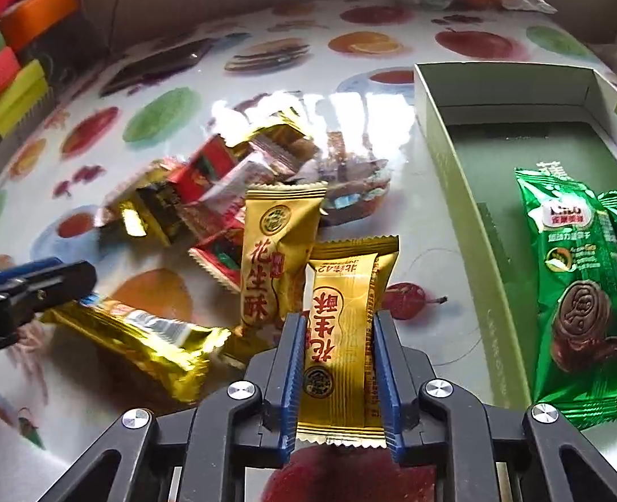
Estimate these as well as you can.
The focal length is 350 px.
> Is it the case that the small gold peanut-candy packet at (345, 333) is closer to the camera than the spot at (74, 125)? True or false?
true
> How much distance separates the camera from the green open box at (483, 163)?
18.1 centimetres
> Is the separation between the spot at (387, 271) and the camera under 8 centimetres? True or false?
false
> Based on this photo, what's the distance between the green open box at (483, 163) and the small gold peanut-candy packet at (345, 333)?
13.5 centimetres
